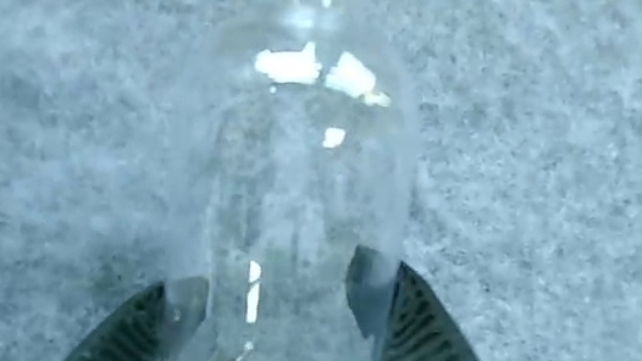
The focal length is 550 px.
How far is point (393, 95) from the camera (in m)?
0.140
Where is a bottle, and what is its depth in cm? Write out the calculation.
Position in the image: (297, 143)
Edge pixels: (172, 181), (410, 187)
Apparent size = √((410 - 172)² + (187 - 181)²) = 238 px
Actual size ≈ 5.9 cm
Depth = focal length × actual size / apparent size = 550 × 5.9 / 238 = 13.6 cm
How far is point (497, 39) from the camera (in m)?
0.158
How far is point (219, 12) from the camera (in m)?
0.145
